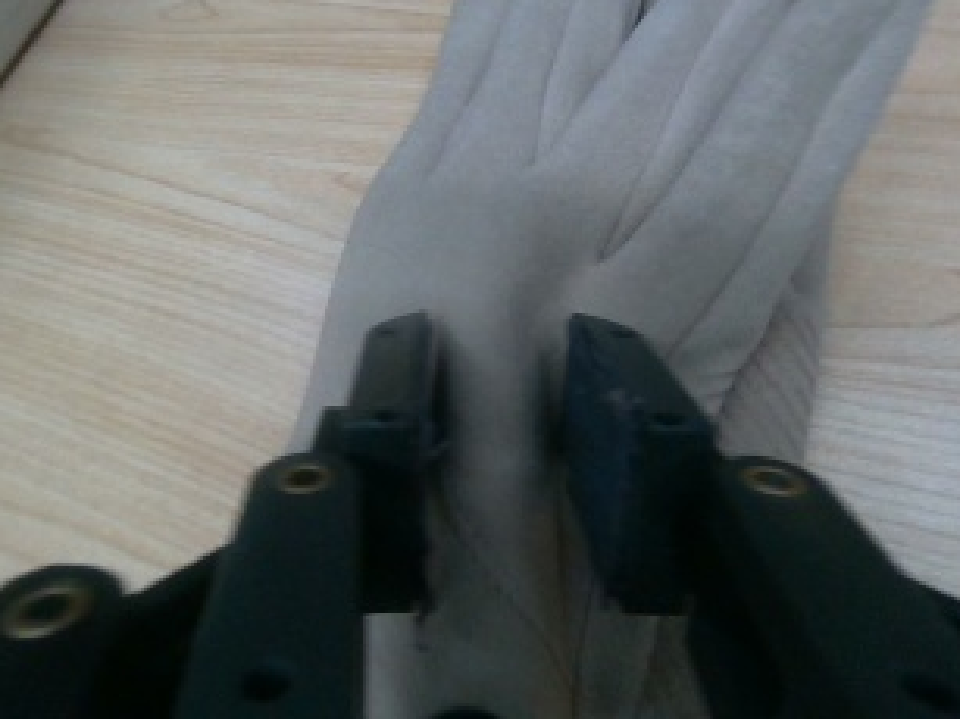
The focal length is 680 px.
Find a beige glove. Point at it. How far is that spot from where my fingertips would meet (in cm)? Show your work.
Where the fingertips would meet: pixel (484, 383), depth ≈ 11.2 cm
Beige glove: pixel (608, 182), depth ≈ 13.7 cm
Forward = object depth - fingertip depth = 13.7 - 11.2 = 2.5 cm
Right of the fingertips ≈ 2.7 cm
Down from the fingertips ≈ -3.9 cm
Distance = sqrt(forward^2 + right^2 + down^2) = sqrt(2.5^2 + 2.7^2 + (-3.9)^2) = 5.4 cm
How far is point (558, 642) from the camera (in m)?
0.09
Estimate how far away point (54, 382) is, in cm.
16.3
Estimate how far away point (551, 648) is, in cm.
8.9
